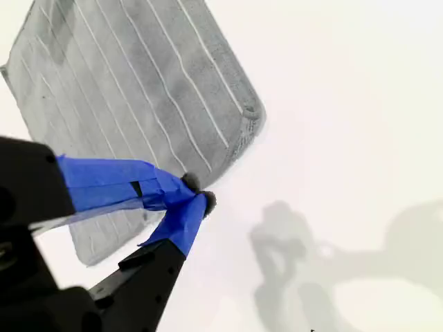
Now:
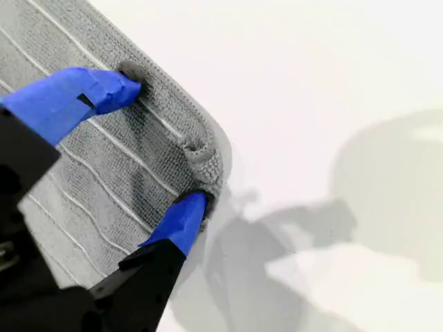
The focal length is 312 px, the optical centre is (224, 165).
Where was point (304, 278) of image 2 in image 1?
[292, 224]
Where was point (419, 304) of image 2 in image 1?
[356, 260]
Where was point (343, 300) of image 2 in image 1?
[311, 245]
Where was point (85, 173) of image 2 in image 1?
[179, 121]
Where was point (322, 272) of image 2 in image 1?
[304, 223]
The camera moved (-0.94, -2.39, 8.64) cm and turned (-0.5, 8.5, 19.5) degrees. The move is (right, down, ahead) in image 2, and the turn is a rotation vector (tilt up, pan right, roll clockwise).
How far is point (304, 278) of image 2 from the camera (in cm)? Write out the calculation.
In image 1: (292, 224)
Lens distortion: small
Corrected for the turn = (292, 224) rotated by (0.5, -8.5, -19.5) degrees = (260, 202)
Shift in y = 202 - 278 = -76 px
Pixels from centre = 202 - 165 = 37 px
Depth = (focal length × move down - pixels from centre × move ahead) / shift = (312 × (-2.39) - 37 × 8.64) / (-76) = (-745.68 - 319.68) / (-76) = -1065.36 / (-76) = 14.0 cm
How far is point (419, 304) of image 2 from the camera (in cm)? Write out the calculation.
In image 1: (356, 260)
Lens distortion: small
Corrected for the turn = (356, 260) rotated by (0.5, -8.5, -19.5) degrees = (327, 213)
Shift in x = 327 - 419 = -92 px
Pixels from centre = 327 - 224 = 103 px
Depth = (focal length × move right - pixels from centre × move ahead) / shift = (312 × (-0.94) - 103 × 8.64) / (-92) = (-293.28 - 889.92) / (-92) = -1183.2 / (-92) = 12.9 cm
